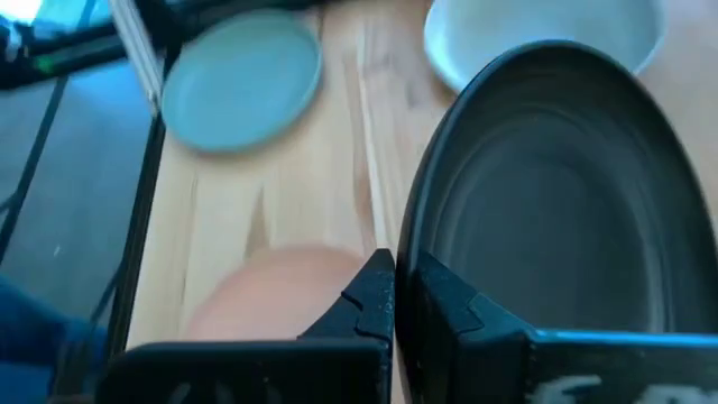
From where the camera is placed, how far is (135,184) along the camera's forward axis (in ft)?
1.301

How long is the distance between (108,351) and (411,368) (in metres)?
0.336

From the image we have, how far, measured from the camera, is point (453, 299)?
0.073 meters

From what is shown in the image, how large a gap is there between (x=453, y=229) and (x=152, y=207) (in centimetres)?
35.3

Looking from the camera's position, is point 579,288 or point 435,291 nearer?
point 435,291

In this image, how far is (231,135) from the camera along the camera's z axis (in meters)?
0.385

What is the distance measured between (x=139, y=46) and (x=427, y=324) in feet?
1.563

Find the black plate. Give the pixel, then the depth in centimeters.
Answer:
[561, 202], 14.6 centimeters

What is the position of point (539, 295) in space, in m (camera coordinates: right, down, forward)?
(0.064, 0.035, 0.135)

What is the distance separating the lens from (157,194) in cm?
37.9

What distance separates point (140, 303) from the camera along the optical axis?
1.075ft

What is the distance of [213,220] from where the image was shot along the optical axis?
0.349 m

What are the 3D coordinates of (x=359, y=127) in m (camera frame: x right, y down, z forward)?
(-0.007, -0.074, 0.357)

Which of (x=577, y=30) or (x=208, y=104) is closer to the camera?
(x=577, y=30)

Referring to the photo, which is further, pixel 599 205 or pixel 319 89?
pixel 319 89

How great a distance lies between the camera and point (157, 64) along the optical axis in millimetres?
430

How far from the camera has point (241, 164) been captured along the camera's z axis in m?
0.370

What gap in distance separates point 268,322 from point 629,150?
26.6cm
